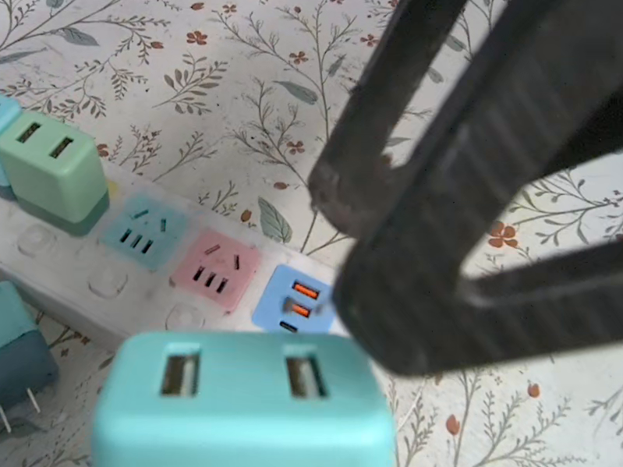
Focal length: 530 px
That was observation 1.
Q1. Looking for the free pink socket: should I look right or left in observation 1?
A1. left

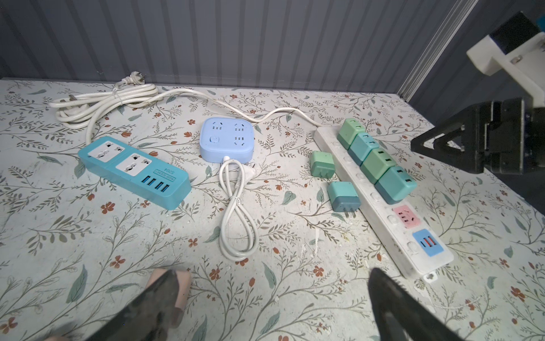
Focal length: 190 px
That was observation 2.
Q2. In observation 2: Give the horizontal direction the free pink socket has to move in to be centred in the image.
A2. left

